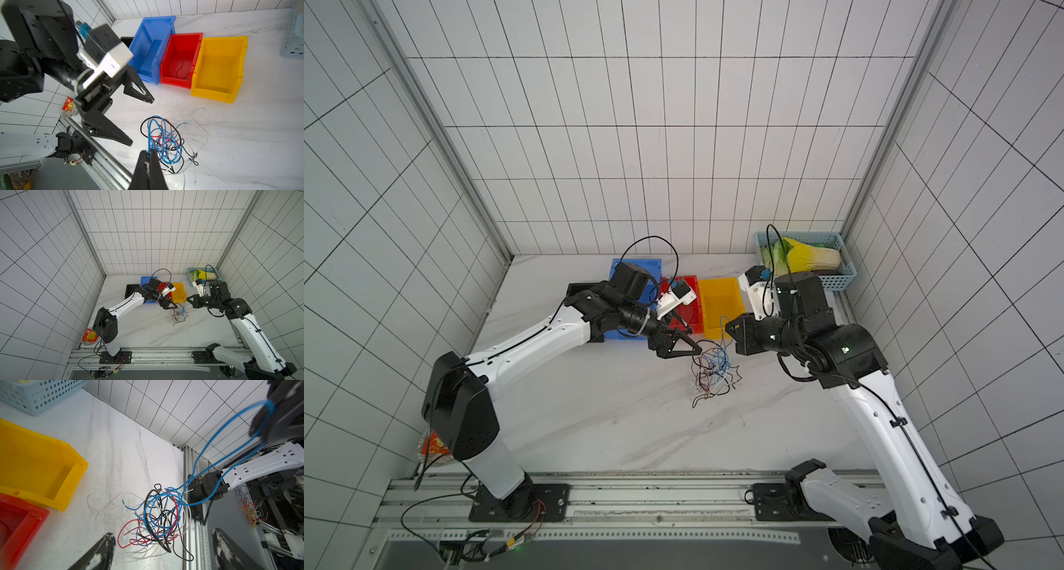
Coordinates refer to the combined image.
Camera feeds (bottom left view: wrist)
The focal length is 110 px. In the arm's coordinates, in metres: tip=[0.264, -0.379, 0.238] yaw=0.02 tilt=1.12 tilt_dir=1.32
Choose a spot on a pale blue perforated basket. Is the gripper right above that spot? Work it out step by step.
Pale blue perforated basket: at (41, 397)
Spot straight below the gripper: (113, 545)
Offset right in the picture ≈ -0.254 m
Offset up in the picture ≈ 0.304 m
Picture right, in the arm's axes = (cos(yaw), sin(yaw)) = (cos(0.02), sin(0.02)) = (1.000, 0.020)
Picture up, in the arm's axes = (-sin(yaw), cos(yaw)) = (-0.020, 1.000)
Move = offset right × picture right + offset up × picture up = -0.254 × (1.000, 0.020) + 0.304 × (-0.020, 1.000) = (-0.260, 0.299) m
Target = tip + move = (0.264, -0.379) + (-0.260, 0.299) = (0.004, -0.080) m
Distance to move = √((-0.260)² + 0.299²) = 0.396 m
Lined up (within 0.02 m)? 0.396 ≥ 0.02, so no
